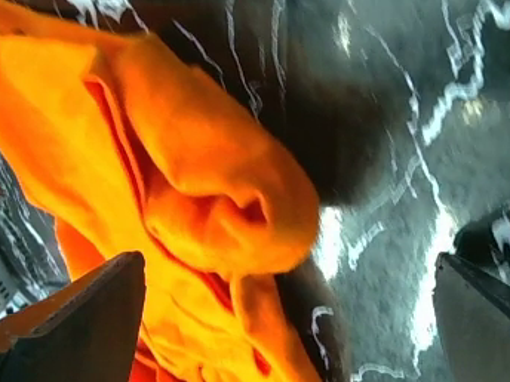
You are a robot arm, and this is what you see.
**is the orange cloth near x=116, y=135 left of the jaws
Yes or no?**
yes

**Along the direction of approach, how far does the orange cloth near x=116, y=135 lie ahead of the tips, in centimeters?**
4.3 cm in the pointing direction.

